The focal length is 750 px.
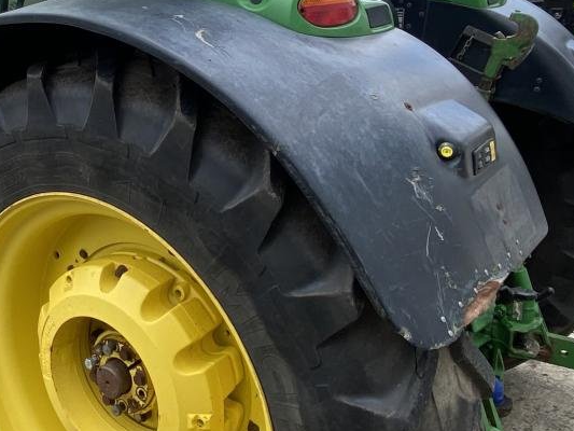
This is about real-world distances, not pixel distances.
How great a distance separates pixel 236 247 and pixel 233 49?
14.8 inches

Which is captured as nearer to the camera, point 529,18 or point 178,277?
point 178,277

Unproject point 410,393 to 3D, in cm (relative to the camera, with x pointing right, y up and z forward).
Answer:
(20, -30, 139)

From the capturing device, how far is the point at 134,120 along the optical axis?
4.72ft

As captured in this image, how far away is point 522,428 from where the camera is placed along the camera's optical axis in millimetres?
2897

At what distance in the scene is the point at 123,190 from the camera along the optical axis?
1457 millimetres

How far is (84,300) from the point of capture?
5.38 ft

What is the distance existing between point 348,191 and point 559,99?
5.02 ft

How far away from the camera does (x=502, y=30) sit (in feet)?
8.79

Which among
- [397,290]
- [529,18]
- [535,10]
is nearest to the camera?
[397,290]

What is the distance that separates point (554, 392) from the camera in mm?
3161

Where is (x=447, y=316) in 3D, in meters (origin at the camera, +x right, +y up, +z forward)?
(0.26, -0.17, 1.38)

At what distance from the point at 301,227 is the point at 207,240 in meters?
0.17

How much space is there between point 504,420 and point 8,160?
210 centimetres

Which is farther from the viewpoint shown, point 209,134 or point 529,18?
point 529,18

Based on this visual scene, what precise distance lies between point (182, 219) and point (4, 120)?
1.67 feet

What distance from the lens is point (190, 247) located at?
55.7 inches

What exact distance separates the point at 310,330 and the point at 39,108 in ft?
2.37

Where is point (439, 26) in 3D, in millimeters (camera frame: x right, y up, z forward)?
(537, 687, 2813)

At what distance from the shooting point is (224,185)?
138 centimetres

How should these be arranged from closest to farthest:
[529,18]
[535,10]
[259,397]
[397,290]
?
[397,290] → [259,397] → [529,18] → [535,10]

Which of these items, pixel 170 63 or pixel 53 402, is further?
pixel 53 402

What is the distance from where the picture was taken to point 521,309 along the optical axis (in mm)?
2353
